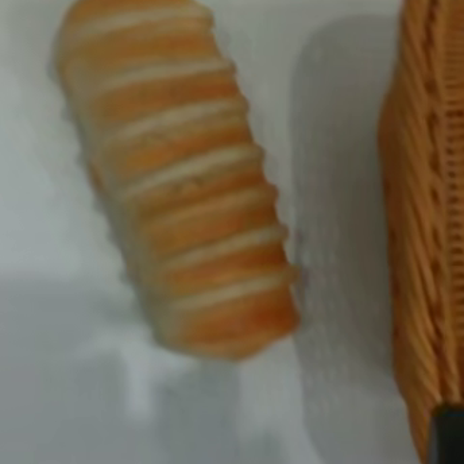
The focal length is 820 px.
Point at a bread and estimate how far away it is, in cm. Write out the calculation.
Position in the image: (157, 103)
Endpoints: (98, 194), (254, 141)
Span in the image = √((254 - 98)² + (194 - 141)²) = 165 px
Physical span ≈ 5.2 cm
Distance from the camera = focal length · physical span / span in the image = 820 · 5.2 / 165 = 25.8 cm
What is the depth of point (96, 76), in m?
0.238
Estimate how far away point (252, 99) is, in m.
0.304
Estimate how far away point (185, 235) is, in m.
0.239
